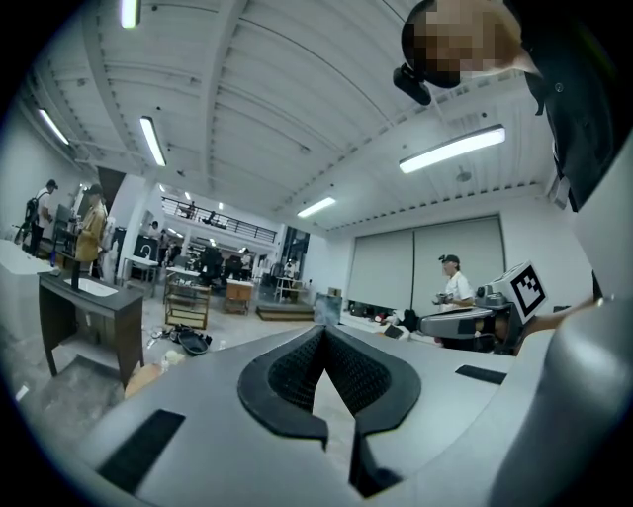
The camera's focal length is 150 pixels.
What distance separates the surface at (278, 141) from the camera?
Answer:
~1.76 metres.
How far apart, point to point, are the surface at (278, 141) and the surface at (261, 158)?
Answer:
~0.54 metres.
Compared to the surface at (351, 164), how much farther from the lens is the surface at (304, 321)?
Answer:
~1.92 metres.
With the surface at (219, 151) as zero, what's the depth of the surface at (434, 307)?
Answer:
~0.45 metres.
